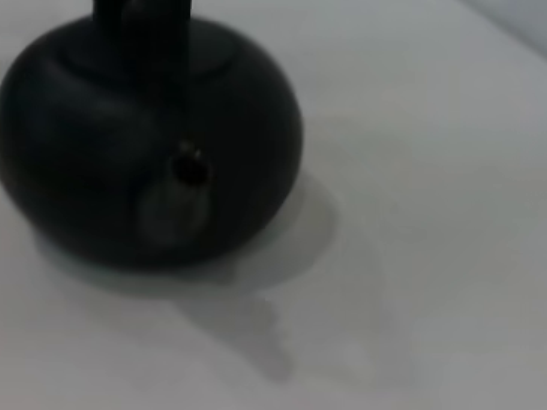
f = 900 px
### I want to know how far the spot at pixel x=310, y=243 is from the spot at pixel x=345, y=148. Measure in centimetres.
9.0 centimetres.

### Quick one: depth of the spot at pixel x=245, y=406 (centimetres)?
32.7 centimetres.

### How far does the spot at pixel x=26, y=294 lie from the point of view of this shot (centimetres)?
37.5 centimetres.

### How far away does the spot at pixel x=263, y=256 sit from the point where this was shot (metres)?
0.401 metres.

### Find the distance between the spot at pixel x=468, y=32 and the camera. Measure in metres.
0.628 metres.

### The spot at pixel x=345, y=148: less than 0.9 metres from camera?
Yep.

